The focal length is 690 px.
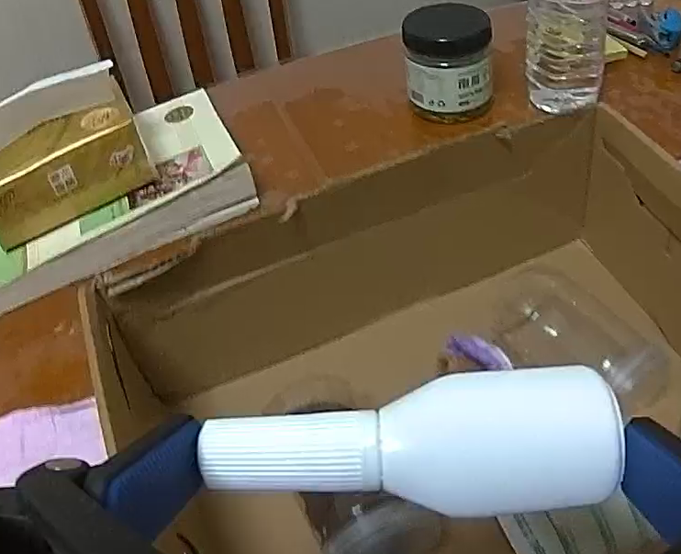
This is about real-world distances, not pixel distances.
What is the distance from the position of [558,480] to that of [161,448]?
0.261 feet

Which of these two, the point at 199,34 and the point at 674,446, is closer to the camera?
the point at 674,446

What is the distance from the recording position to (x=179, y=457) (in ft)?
0.440

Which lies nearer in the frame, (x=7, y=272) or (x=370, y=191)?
(x=370, y=191)

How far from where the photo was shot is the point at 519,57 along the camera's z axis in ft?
1.964

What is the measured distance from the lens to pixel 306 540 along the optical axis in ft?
1.045

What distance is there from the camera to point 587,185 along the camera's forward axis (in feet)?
1.287

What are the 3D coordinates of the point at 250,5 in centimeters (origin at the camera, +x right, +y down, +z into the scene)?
(-17.6, -50.1, 119.4)

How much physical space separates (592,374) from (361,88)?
494 millimetres

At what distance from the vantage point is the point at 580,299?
15.51 inches

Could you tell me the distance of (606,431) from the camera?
0.130 m

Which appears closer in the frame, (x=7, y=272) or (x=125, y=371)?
(x=125, y=371)

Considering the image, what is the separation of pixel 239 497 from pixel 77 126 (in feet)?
0.948

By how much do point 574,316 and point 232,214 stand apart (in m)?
0.253

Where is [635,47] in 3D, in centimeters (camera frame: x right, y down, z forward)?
(27.9, -22.1, 58.6)

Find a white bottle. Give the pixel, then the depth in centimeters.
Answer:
[468,439], 13.3 centimeters

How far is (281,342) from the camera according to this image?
1.267 feet

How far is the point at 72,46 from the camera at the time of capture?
117.3 centimetres
